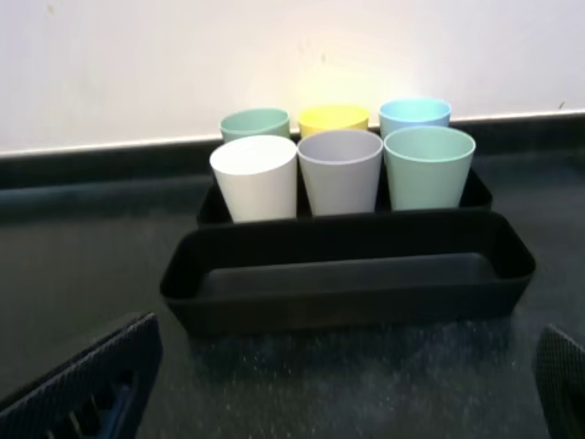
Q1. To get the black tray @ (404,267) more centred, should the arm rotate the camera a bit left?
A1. No.

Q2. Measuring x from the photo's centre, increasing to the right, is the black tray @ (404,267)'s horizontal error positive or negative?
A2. Positive.

